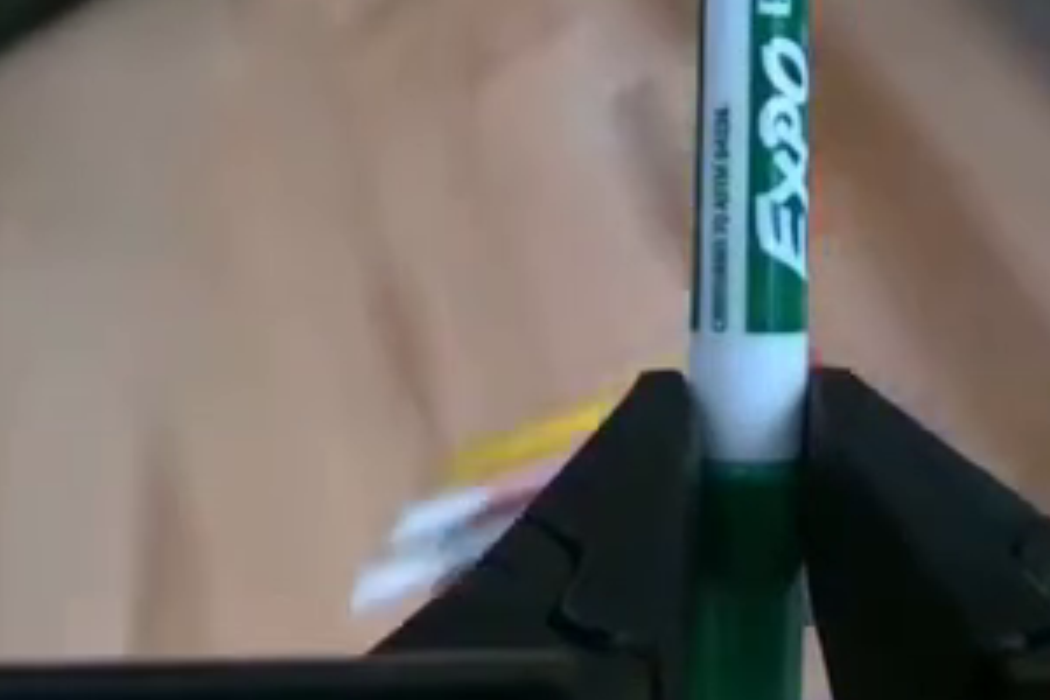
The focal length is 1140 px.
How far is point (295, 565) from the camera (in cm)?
35.3
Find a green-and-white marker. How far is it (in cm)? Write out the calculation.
Position in the image: (754, 78)
Edges: (697, 219), (809, 221)
Span in the image = √((809 − 697)² + (221 − 219)²) = 112 px
Real span ≈ 1.0 cm
Depth = focal length × real span / span in the image = 1140 × 1.0 / 112 = 10.2 cm
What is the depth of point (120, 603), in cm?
36.9
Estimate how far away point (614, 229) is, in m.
0.373
